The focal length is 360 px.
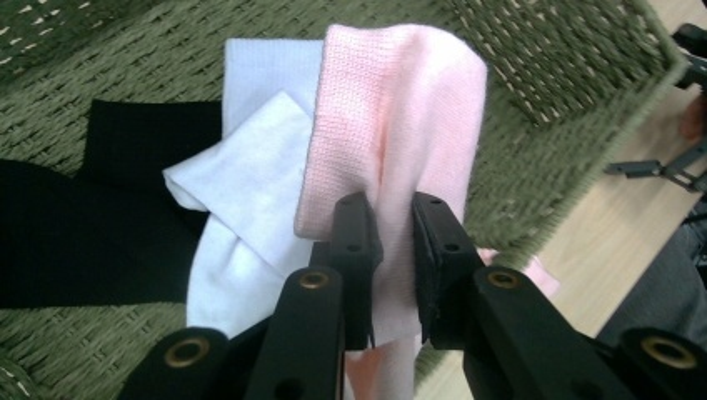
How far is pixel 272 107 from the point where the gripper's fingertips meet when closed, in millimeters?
132

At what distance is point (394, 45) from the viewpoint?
0.307ft

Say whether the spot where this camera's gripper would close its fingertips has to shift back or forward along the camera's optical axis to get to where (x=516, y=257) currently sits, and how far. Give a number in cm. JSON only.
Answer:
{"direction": "forward", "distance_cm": 4.8}

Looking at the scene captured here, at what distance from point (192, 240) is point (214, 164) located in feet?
0.155

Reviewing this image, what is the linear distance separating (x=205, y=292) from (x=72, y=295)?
0.078m

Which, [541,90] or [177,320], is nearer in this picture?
[177,320]

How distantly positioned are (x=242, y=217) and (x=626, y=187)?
0.349 meters

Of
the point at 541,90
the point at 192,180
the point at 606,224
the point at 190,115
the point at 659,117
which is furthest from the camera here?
the point at 659,117

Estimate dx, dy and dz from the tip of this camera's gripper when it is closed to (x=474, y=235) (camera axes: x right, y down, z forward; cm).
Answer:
(6.2, 1.4, 10.1)

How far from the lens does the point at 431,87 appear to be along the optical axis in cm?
9.1

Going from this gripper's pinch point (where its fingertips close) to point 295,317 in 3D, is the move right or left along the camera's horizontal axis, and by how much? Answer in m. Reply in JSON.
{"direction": "left", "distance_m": 0.019}

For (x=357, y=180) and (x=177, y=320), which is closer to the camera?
(x=357, y=180)

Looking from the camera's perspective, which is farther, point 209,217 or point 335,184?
point 209,217

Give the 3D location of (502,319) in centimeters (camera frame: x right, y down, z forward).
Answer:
(2.4, 1.9, 5.8)

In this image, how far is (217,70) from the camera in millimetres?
241

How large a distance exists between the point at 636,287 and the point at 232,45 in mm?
490

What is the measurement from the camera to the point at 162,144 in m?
0.219

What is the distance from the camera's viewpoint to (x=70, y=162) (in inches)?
8.41

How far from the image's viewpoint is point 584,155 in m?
0.194

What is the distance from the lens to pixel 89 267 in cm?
20.2

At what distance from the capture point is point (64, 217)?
0.640 feet

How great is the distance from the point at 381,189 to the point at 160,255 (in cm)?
16.7

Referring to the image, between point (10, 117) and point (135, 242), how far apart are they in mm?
103

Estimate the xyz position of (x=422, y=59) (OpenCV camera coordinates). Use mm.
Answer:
(17, -36, 91)

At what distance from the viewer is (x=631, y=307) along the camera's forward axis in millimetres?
418

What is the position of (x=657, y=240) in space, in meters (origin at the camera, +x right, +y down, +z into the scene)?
(0.294, 0.039, 0.347)

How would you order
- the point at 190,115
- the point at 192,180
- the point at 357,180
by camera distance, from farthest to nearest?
the point at 190,115 → the point at 192,180 → the point at 357,180
